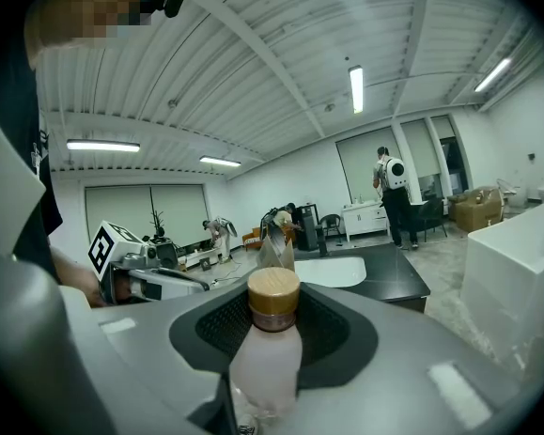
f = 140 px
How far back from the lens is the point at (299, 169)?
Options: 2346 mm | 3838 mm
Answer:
3838 mm
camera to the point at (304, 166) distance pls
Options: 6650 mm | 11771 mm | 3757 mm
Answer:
3757 mm
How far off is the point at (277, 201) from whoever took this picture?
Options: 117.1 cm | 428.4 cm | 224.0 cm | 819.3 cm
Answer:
428.4 cm
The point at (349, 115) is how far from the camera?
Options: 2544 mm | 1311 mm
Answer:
2544 mm
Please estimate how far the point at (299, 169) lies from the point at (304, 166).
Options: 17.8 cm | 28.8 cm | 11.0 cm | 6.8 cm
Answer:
17.8 cm
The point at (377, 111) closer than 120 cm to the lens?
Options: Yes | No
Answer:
No
